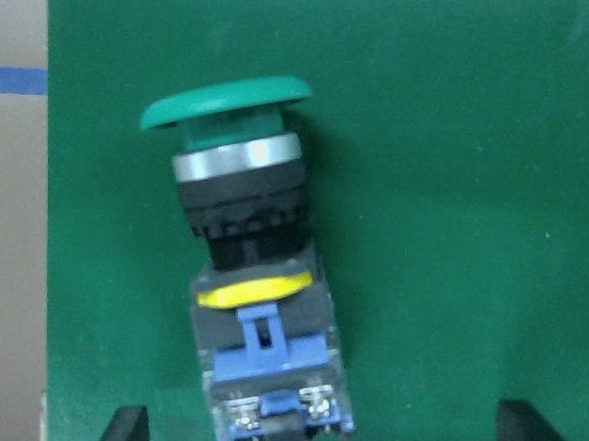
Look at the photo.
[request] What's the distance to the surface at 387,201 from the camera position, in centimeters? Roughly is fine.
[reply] approx. 14 cm
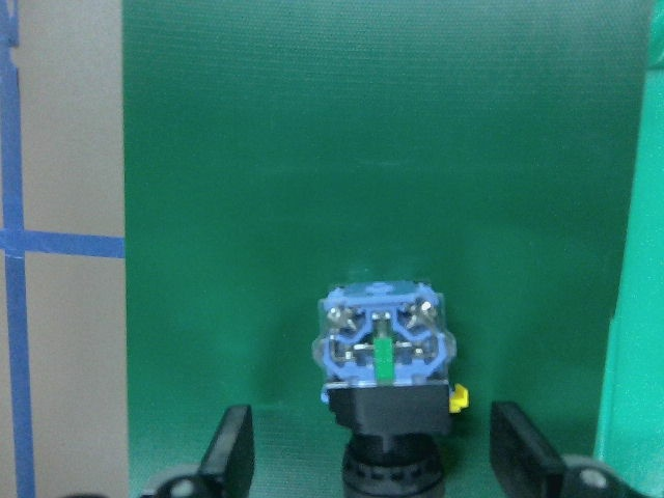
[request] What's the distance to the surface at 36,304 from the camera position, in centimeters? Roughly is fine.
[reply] approx. 23 cm
